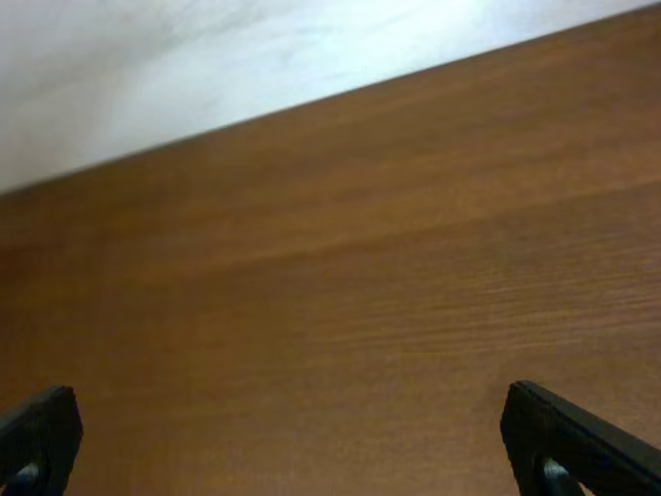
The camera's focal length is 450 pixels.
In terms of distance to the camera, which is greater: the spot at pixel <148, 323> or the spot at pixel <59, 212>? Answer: That would be the spot at pixel <59, 212>.
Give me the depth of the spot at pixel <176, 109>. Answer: It's about 42.1 centimeters away.
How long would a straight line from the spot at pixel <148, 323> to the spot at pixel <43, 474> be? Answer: Around 36.0 centimeters.
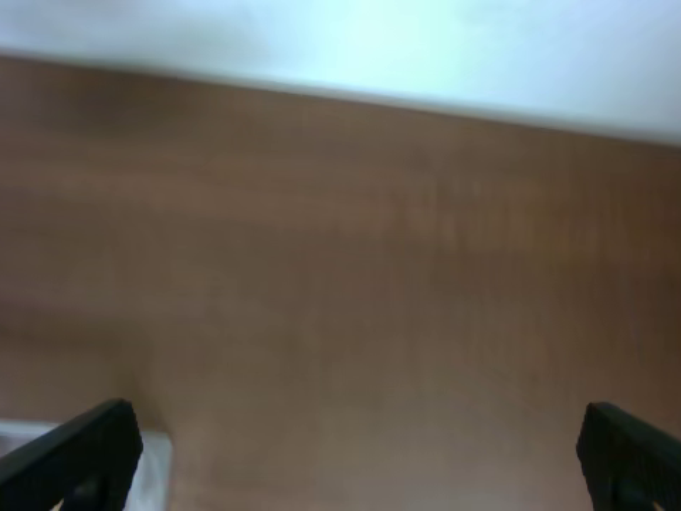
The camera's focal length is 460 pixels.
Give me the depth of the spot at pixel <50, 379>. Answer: It's about 41.1 centimeters away.
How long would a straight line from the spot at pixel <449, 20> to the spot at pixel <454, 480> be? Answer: Around 39.0 centimeters.
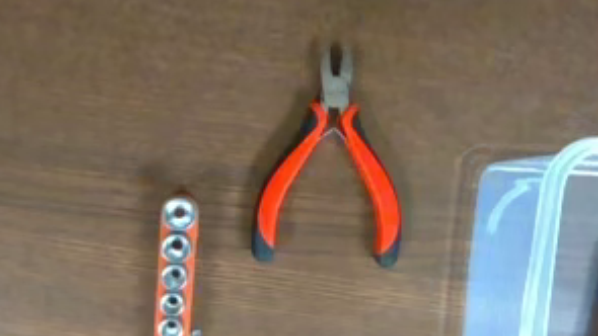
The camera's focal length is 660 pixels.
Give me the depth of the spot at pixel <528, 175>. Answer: It's about 34.7 centimeters away.
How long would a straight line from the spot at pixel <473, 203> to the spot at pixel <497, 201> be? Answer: Around 1.3 centimeters.
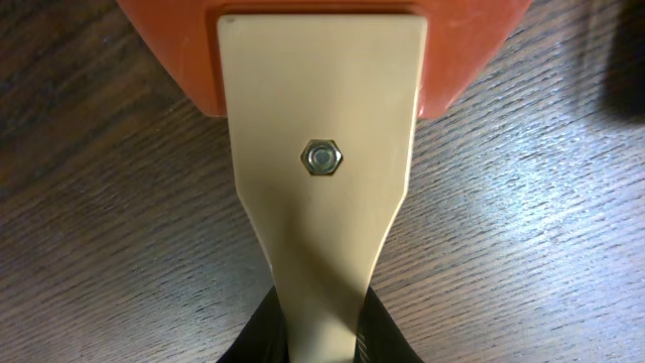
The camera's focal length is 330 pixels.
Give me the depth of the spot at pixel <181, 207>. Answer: It's about 8.5 centimeters away.
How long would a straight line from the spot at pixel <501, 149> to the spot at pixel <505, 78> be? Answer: Around 1.6 centimeters.
